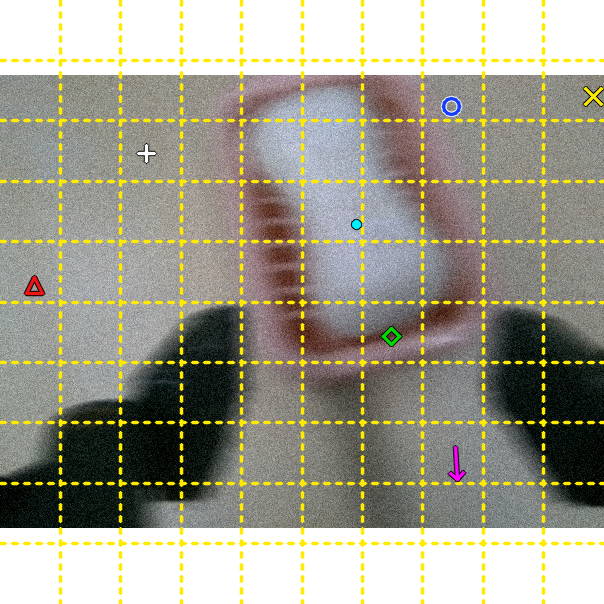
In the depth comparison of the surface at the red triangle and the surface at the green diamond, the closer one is the surface at the green diamond.
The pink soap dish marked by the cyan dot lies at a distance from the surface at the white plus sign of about 0.115 m.
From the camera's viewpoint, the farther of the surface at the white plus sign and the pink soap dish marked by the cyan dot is the surface at the white plus sign.
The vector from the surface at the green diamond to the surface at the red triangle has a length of 0.148 m.
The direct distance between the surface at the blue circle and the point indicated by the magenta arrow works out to 0.170 m.
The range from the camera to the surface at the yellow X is 0.195 m.
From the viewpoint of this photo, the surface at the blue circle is 0.195 m away.
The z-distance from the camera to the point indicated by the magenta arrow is 0.154 m.
